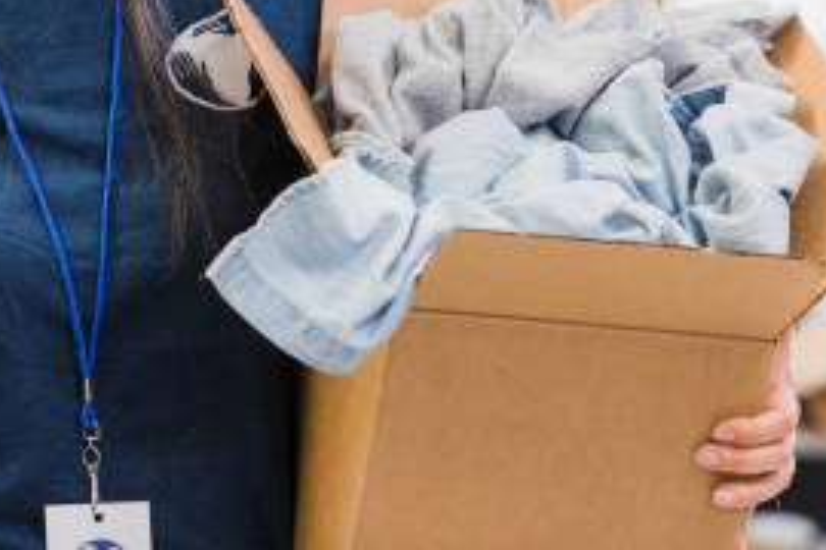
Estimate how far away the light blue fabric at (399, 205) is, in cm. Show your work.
Edges: (218, 296), (796, 128)
Actual span ≈ 32.9 cm
Apparent span = √((796 − 218)² + (296 − 128)²) = 602 px
Focal length ≈ 4320 px
Distance from the camera = focal length × actual span ÷ apparent span = 4320 × 32.9 ÷ 602 = 236.1 cm
